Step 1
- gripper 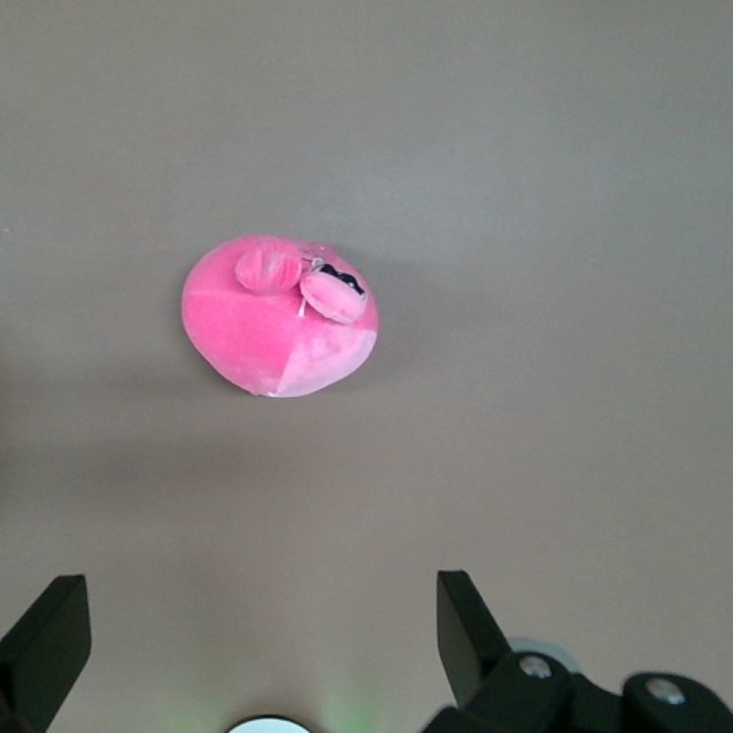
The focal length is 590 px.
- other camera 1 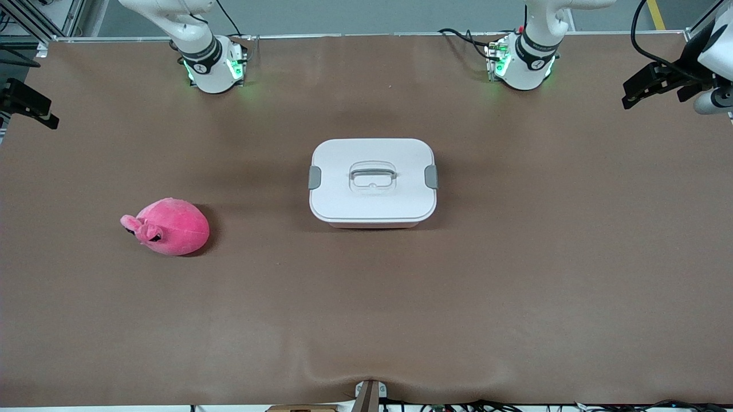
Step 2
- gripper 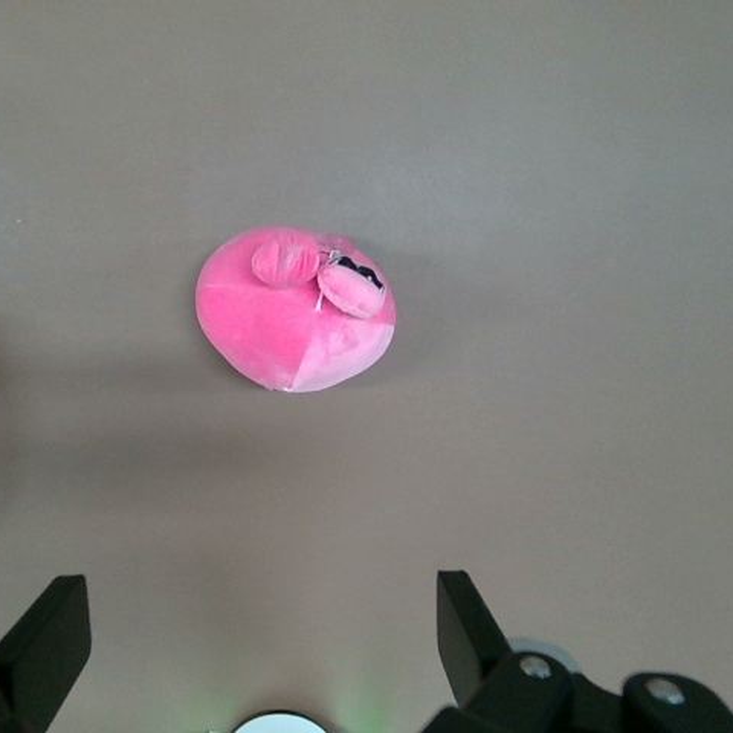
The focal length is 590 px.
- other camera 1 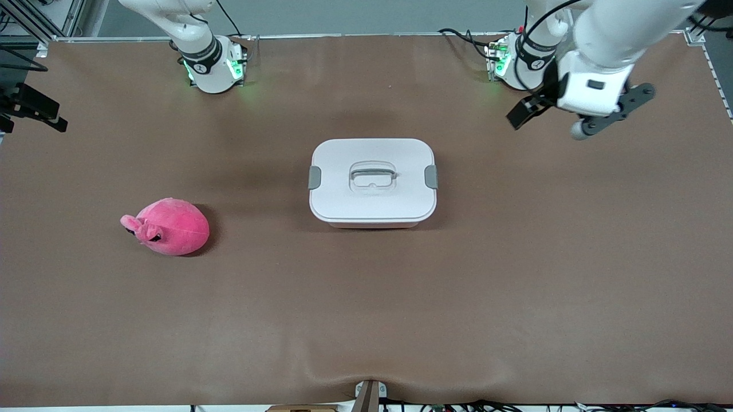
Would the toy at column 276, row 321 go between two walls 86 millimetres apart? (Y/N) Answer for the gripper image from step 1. N
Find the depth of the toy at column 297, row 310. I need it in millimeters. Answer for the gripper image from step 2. 481 millimetres
